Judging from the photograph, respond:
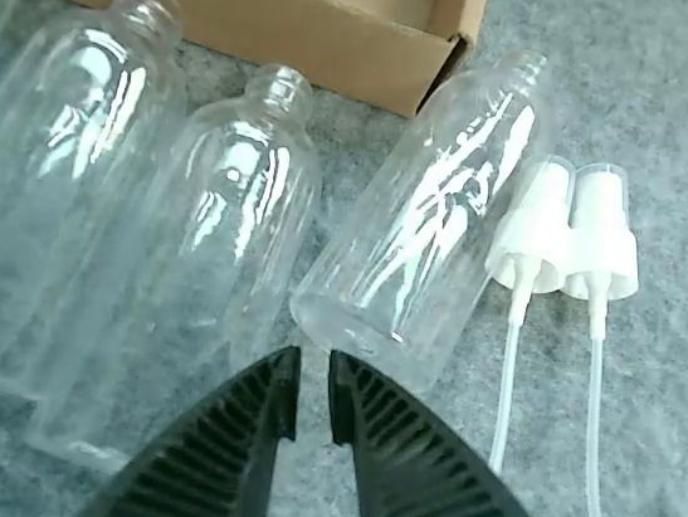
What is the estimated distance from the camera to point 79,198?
6.21 inches

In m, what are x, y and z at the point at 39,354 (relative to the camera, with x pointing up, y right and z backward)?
(-0.024, -0.075, -0.142)

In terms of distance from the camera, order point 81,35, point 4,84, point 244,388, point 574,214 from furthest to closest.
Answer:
1. point 574,214
2. point 4,84
3. point 81,35
4. point 244,388

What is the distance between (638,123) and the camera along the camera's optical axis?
0.21 metres

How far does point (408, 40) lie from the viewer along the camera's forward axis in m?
0.16

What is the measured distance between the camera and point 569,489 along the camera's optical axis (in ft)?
0.53

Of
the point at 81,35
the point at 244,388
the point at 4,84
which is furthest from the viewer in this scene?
the point at 4,84

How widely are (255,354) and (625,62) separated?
0.598ft

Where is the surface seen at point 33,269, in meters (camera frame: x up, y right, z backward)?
(-0.003, -0.080, -0.149)

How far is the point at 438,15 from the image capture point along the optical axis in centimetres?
18.9

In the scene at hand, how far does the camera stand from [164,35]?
16.3 centimetres

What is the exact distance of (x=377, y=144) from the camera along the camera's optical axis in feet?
0.60

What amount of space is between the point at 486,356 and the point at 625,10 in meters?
0.16

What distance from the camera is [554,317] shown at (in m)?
0.18

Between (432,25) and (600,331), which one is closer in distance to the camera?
(600,331)

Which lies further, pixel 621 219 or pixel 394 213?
pixel 621 219

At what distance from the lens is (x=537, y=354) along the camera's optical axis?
6.77 inches

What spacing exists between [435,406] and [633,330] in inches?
2.87

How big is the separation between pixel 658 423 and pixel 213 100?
0.557 ft

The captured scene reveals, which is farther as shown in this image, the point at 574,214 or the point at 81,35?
the point at 574,214

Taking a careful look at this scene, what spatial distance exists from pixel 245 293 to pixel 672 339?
0.14 meters

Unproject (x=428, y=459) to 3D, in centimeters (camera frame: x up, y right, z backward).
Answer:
(-3.3, 1.4, -9.3)

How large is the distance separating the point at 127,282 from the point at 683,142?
0.20 metres
